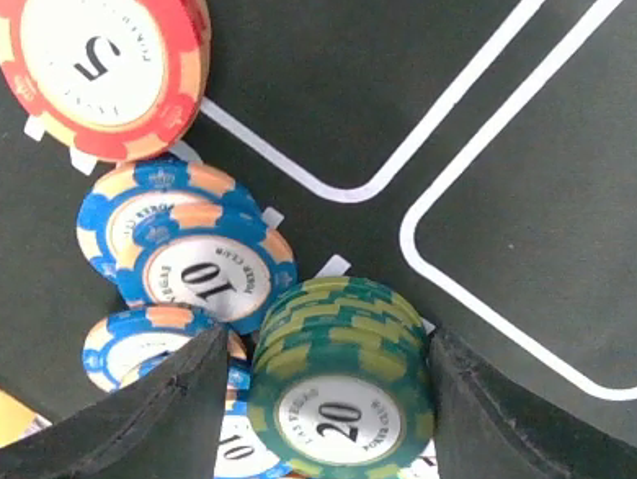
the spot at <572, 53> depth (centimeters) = 11.3
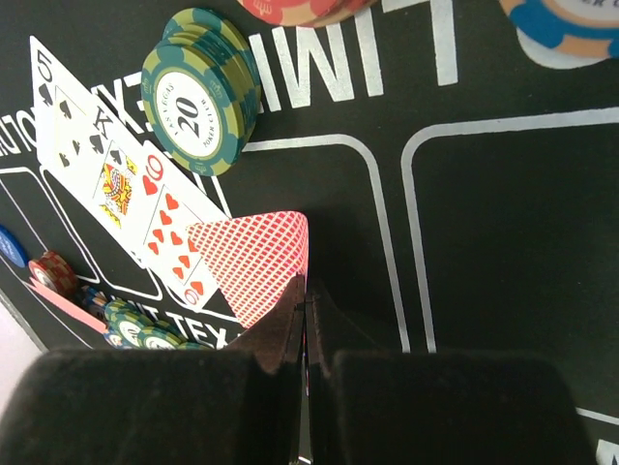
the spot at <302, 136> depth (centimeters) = 11.7
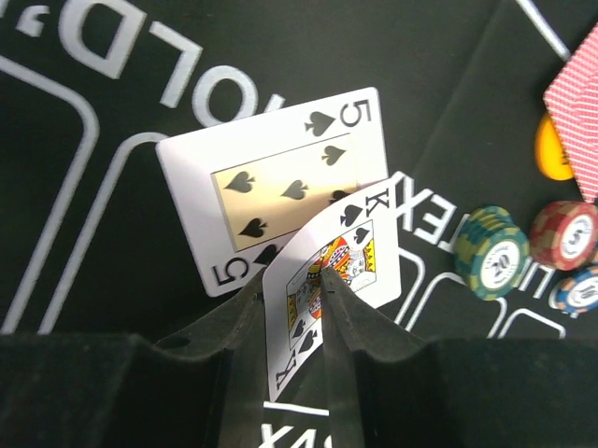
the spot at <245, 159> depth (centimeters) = 13.5
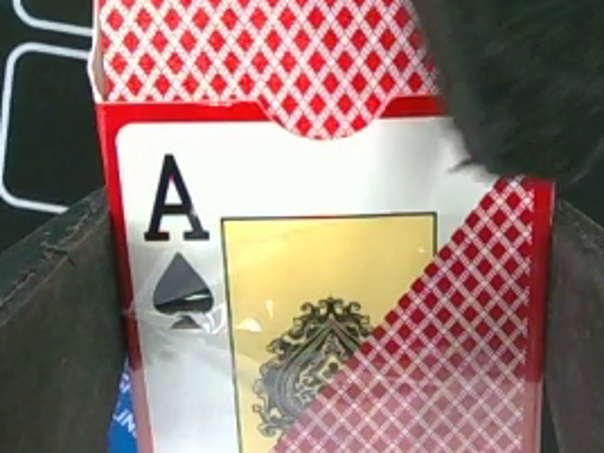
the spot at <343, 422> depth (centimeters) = 14.1
